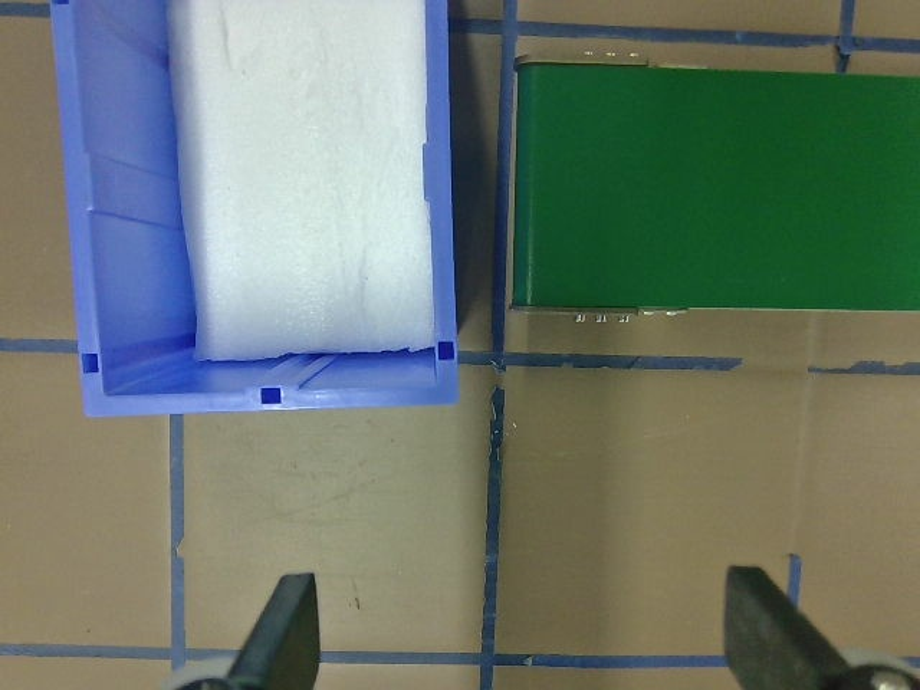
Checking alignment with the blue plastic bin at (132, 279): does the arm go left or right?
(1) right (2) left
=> 2
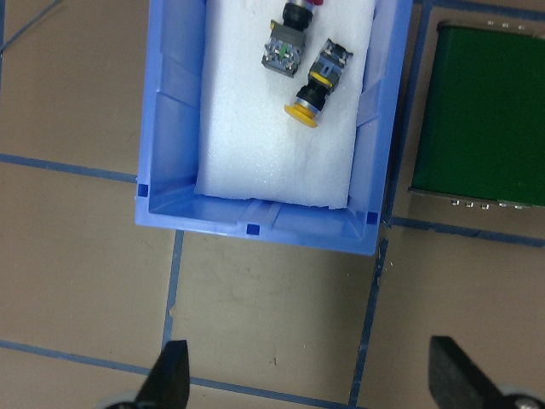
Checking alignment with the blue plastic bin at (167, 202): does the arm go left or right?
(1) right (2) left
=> 2
